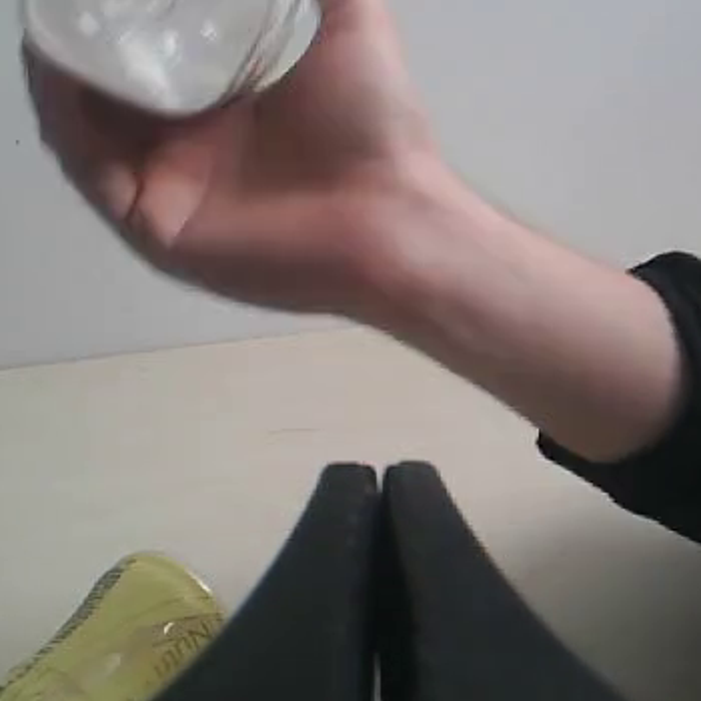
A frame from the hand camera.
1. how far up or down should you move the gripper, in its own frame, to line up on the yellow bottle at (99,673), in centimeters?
18.0 down
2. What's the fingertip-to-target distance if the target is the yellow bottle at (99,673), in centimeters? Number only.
26.7
